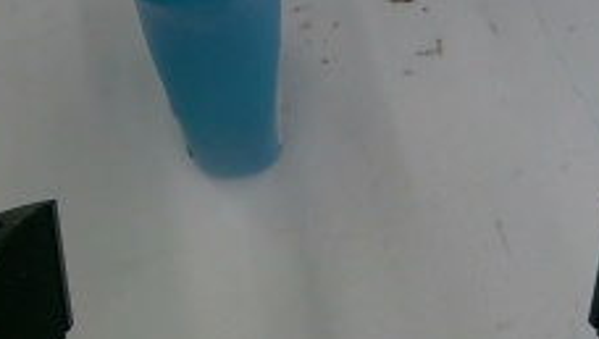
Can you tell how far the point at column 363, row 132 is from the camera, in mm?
276 mm
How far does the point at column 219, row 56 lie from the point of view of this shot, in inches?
7 in
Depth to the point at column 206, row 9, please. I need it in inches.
5 in
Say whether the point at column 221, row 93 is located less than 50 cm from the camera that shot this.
yes
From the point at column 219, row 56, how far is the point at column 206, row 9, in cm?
3 cm
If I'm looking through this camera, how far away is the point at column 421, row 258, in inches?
10 in
